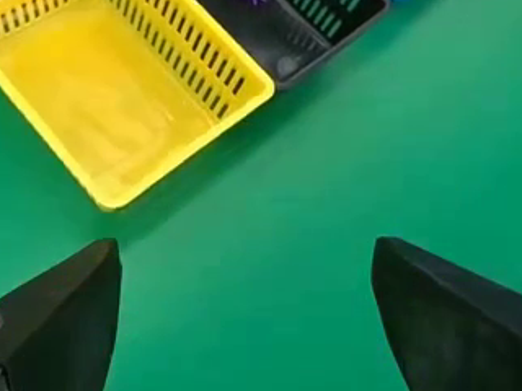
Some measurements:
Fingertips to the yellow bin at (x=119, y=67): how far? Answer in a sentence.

It's 23.3 centimetres.

